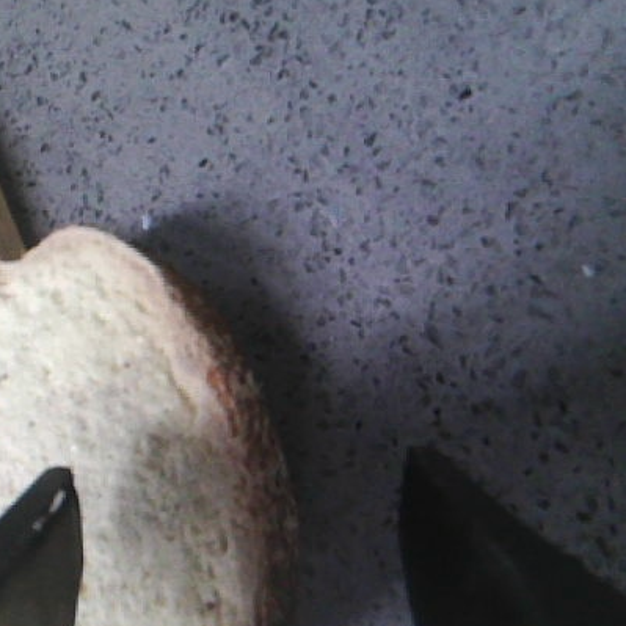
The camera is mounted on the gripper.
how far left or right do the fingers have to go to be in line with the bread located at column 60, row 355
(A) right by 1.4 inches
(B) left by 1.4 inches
B

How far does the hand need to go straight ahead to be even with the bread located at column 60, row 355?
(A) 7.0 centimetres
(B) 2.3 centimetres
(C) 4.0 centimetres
C

